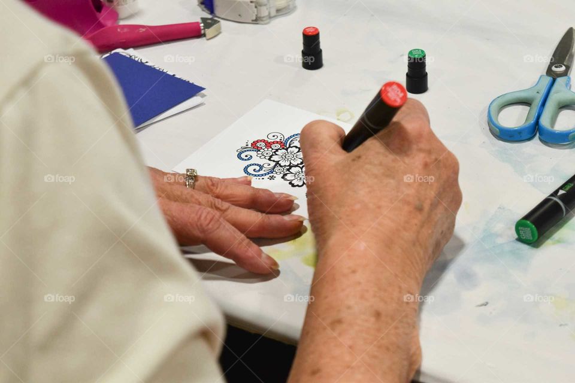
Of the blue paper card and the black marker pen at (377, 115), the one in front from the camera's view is the black marker pen.
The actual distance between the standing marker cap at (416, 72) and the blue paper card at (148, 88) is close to 223 mm.
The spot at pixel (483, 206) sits 630 mm from the camera.
